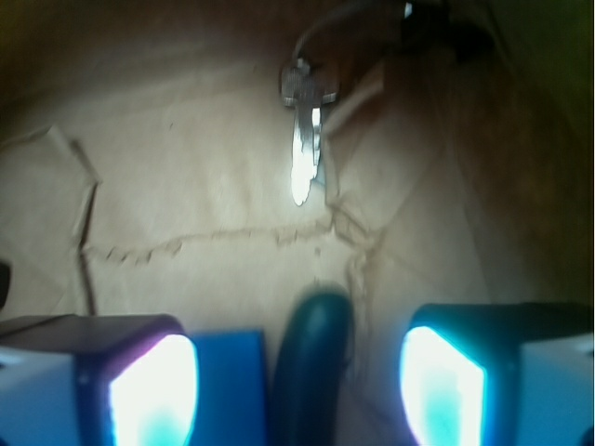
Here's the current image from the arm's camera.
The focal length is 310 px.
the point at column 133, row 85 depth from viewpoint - 13.4 centimeters
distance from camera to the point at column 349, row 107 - 12.4 centimeters
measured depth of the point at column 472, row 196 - 11.8 centimeters
